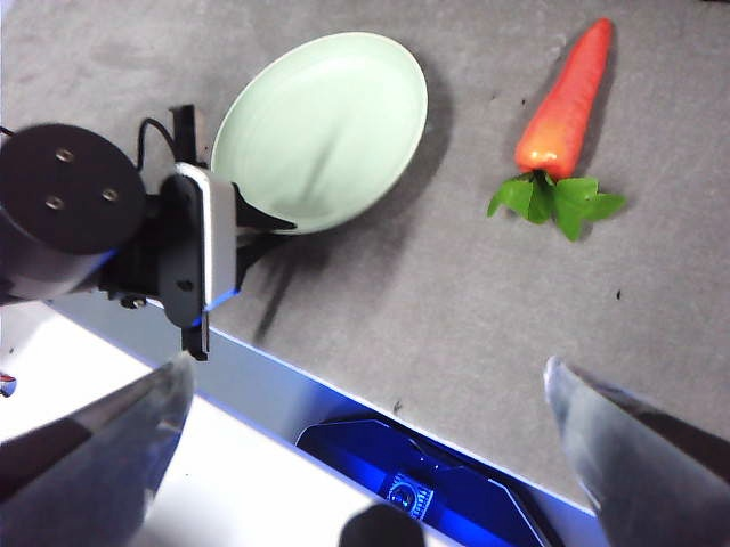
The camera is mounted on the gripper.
Q1. Locate the green plate seen at (317,137) first; is the carrot seen at (551,143) on its left or right side in the image?
A1. right

Q2. If the goal is to widen the gap to the green plate seen at (317,137), should the gripper travel up or down in the image?
A2. down

Q3. Does 23 cm of forward motion undershoot the green plate seen at (317,137), in terms of where the gripper's fingertips end up? Yes or no?
A3. yes

